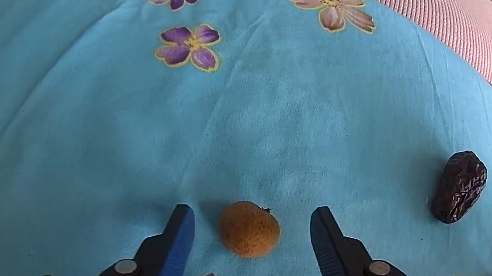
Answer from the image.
**Question:** If a divider were set up midway between the small round brown-orange fruit located at (248, 229) and the dark wrinkled date located at (459, 191), which compartment would the small round brown-orange fruit located at (248, 229) end up in, from the camera's view: left or right?
1) left 2) right
**Answer:** 1) left

**Question:** For a grab at the centre of this view, which way would the grab be too far relative to the dark wrinkled date located at (459, 191), left or right?
1) right 2) left
**Answer:** 2) left

